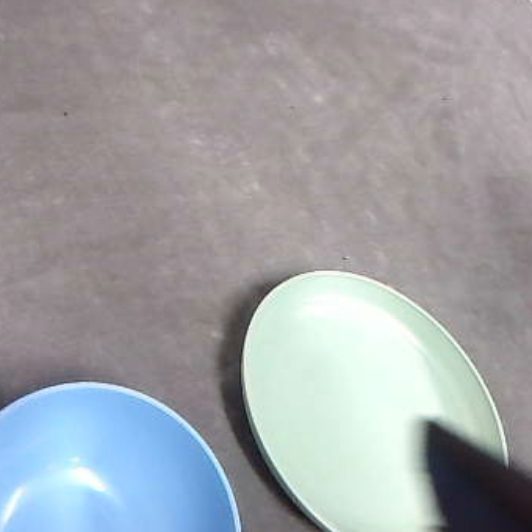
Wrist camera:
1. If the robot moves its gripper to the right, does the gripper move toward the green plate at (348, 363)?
yes
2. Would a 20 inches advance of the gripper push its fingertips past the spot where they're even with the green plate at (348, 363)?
yes
